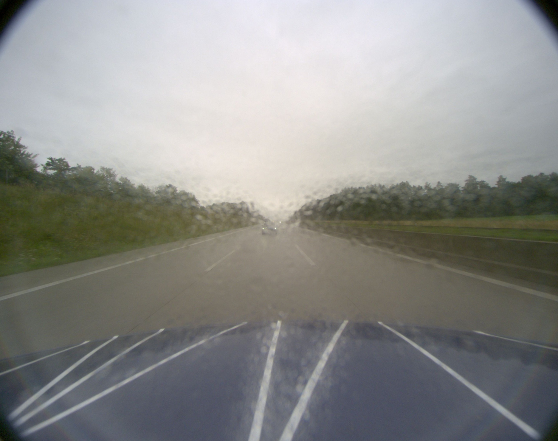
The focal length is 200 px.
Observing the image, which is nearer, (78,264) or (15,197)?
(78,264)

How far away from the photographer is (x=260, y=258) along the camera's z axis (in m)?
8.78

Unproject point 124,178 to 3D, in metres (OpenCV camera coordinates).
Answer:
(-26.49, -7.50, 33.39)

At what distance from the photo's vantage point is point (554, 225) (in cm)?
2089

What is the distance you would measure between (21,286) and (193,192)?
185 ft

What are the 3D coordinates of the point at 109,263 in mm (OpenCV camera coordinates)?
(-7670, 1831, 8833)

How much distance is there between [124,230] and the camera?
19083mm

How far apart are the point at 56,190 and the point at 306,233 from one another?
1040 inches

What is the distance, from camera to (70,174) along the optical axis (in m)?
23.8

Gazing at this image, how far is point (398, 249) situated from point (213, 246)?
11112mm

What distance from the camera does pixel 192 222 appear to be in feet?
117

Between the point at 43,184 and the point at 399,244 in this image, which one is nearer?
the point at 399,244

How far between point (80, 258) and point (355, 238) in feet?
50.6

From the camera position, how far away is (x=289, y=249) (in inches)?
444

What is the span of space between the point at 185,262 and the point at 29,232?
11.7 m

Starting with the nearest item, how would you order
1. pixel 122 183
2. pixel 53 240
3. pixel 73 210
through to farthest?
1. pixel 53 240
2. pixel 73 210
3. pixel 122 183

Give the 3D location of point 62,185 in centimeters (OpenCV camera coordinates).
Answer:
(-2489, -420, 2241)

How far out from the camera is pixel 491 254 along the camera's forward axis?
5240 mm

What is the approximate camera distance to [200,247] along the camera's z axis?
13562 mm

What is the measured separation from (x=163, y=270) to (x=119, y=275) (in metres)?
1.29

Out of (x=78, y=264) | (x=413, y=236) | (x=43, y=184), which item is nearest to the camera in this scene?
(x=413, y=236)

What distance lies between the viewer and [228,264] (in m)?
7.83

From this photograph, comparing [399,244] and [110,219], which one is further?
[110,219]
